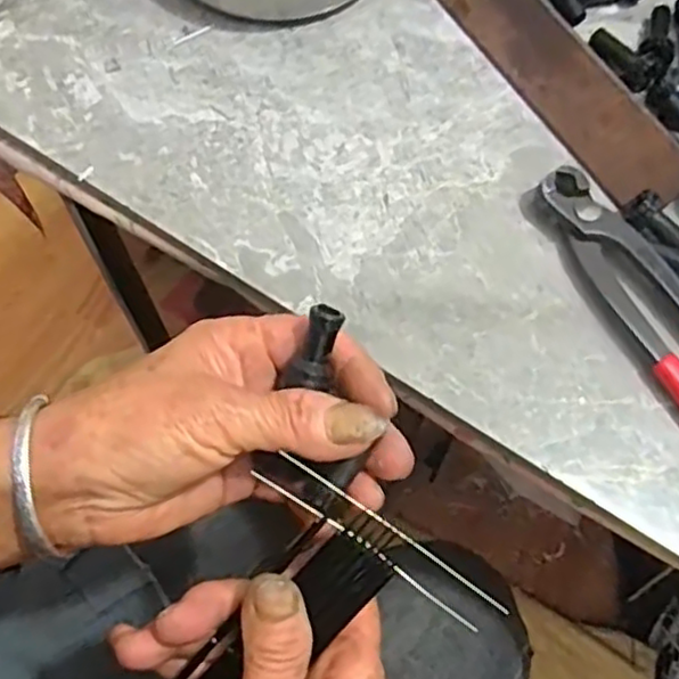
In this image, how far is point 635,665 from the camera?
987 mm

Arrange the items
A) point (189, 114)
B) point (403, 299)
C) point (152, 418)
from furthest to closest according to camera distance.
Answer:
point (189, 114) → point (403, 299) → point (152, 418)

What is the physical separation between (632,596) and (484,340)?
0.861 m

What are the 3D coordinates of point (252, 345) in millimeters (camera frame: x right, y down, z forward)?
(-33, 3, 282)

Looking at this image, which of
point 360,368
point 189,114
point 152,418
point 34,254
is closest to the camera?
point 152,418

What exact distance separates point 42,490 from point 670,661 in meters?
0.993

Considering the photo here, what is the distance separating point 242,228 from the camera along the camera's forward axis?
0.360 m

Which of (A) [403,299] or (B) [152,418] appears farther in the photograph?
(A) [403,299]

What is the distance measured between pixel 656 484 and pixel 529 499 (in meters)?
0.819

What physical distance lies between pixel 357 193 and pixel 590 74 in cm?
12.8

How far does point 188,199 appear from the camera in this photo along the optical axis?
0.364 metres

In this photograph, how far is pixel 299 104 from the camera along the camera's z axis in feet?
1.278

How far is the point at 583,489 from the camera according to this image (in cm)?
31.4

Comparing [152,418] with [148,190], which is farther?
[148,190]

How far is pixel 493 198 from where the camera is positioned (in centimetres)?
37.0

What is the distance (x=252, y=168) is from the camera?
14.66 inches

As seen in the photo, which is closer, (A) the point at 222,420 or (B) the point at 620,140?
(A) the point at 222,420

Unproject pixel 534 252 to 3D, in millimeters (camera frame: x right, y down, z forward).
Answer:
(93, -41, 358)

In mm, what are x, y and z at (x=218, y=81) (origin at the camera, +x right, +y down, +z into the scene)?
(-62, -131, 393)

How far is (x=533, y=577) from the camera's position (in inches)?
41.74

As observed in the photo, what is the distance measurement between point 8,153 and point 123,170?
0.226 ft

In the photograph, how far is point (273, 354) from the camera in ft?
0.947
